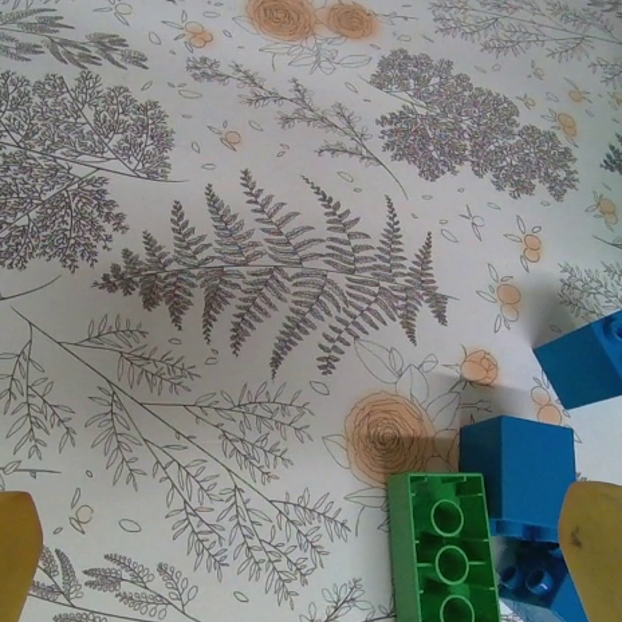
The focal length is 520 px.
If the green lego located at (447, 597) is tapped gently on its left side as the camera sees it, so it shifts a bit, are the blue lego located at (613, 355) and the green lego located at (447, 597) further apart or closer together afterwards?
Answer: closer together
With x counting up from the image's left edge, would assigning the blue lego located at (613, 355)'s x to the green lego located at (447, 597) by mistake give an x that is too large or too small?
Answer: too large
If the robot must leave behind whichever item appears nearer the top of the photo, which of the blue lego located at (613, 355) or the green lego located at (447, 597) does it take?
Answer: the green lego
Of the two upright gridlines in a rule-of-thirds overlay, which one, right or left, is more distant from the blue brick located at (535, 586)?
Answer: left
